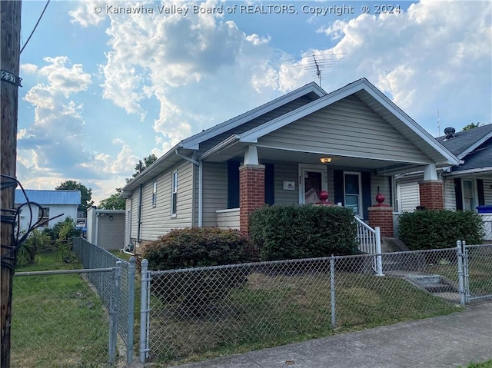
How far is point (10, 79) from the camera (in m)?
2.578
